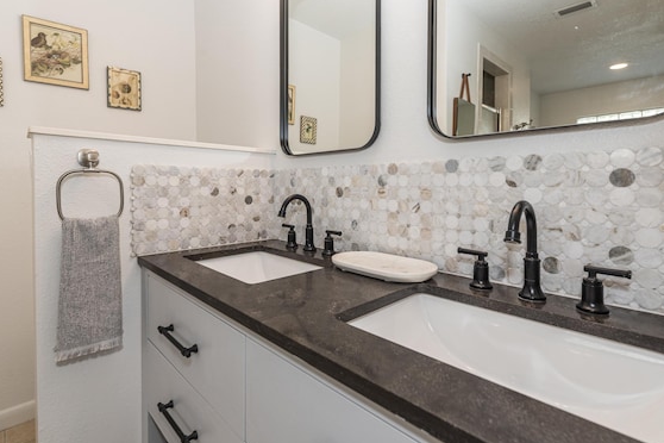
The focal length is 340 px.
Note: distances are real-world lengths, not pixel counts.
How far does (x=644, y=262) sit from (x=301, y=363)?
0.66 meters

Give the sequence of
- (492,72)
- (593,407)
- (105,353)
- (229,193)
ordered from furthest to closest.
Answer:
(229,193) > (105,353) > (492,72) > (593,407)

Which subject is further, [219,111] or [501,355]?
[219,111]

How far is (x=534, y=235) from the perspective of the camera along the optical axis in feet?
2.40

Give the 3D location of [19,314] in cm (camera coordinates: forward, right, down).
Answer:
(153, -147, 44)

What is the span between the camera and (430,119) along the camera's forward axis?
0.94 m

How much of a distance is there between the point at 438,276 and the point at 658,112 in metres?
0.54

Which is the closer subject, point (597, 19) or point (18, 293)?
point (597, 19)

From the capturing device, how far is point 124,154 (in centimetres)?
107

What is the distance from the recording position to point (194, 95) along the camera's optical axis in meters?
2.06

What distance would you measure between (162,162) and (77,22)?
1.15 metres

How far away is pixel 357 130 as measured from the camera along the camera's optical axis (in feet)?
3.78

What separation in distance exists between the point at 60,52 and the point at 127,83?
31 centimetres

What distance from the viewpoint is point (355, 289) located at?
802 millimetres

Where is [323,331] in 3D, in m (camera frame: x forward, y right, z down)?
(0.56, -0.02, 0.18)

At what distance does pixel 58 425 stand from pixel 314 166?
1.17m

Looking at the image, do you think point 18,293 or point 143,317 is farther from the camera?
point 18,293

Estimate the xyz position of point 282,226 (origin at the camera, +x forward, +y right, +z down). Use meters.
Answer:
(1.46, -0.22, 0.02)

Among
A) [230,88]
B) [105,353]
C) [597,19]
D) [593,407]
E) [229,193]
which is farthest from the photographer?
[230,88]

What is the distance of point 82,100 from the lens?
1655 millimetres

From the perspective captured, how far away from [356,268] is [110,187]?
83 cm

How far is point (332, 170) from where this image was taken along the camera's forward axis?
1220mm

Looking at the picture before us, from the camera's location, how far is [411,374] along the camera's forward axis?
442mm
